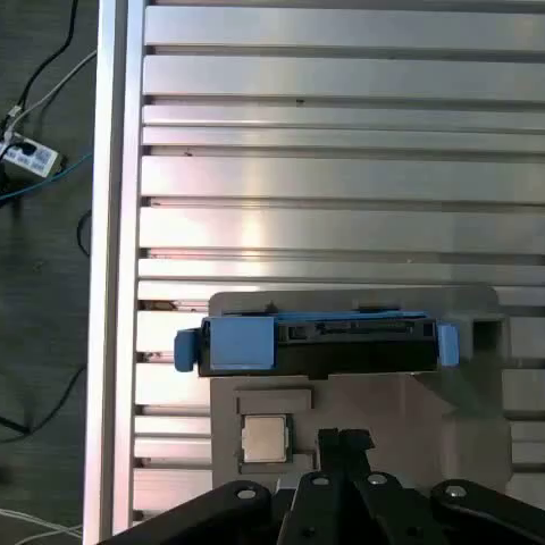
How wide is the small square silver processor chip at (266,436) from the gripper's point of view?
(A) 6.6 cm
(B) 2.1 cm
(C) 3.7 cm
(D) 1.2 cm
C
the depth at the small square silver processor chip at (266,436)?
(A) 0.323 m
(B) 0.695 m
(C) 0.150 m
A
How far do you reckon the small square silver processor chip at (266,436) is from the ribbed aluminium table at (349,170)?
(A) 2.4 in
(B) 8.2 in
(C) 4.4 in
B
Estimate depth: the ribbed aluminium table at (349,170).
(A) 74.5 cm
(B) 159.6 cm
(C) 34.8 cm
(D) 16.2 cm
C
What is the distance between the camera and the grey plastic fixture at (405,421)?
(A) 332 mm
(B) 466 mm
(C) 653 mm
A
